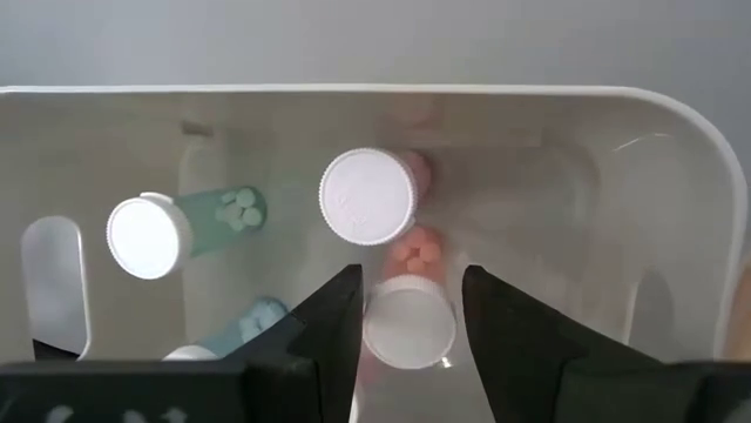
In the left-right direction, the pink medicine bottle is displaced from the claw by 0.3 centimeters to the left.
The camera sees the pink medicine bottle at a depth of 10.1 centimeters.
